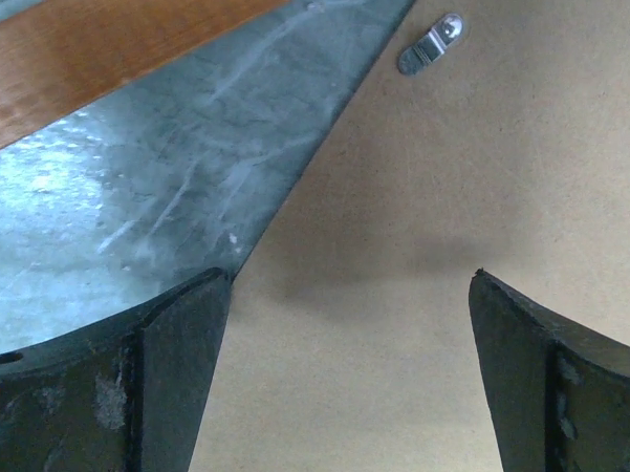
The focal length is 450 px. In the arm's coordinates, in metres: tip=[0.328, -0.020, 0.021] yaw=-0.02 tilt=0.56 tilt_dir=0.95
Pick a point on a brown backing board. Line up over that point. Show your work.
Brown backing board: pixel (7, 81)
Where the gripper would land: (338, 259)
Offset right in the picture: about -0.074 m
Offset up in the picture: about 0.066 m
Picture right, in the arm's axes = (cos(yaw), sin(yaw)) = (cos(-0.02), sin(-0.02)) = (1.000, -0.020)
Picture up, in the arm's axes = (-sin(yaw), cos(yaw)) = (0.020, 1.000)
Move = offset right * picture right + offset up * picture up = -0.074 * (1.000, -0.020) + 0.066 * (0.020, 1.000) = (-0.073, 0.067) m
Goal = tip + move = (0.328, -0.020) + (-0.073, 0.067) = (0.255, 0.047) m
Distance to move = sqrt((-0.073)^2 + 0.067^2) = 0.099 m
Lined up already (within 0.02 m)? 0.099 >= 0.02, so no
